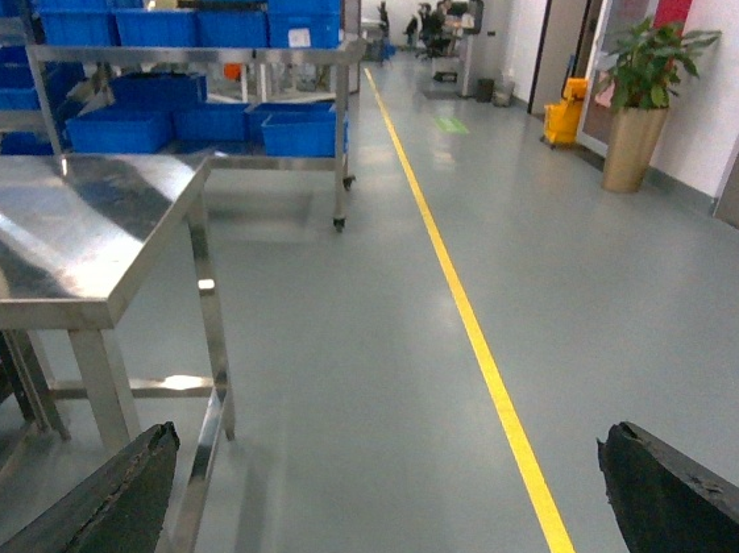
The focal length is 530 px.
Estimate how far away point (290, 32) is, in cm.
251.1
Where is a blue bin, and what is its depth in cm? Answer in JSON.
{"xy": [140, 25], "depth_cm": 241.1}
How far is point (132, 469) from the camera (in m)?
0.083
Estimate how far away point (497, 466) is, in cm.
140.7
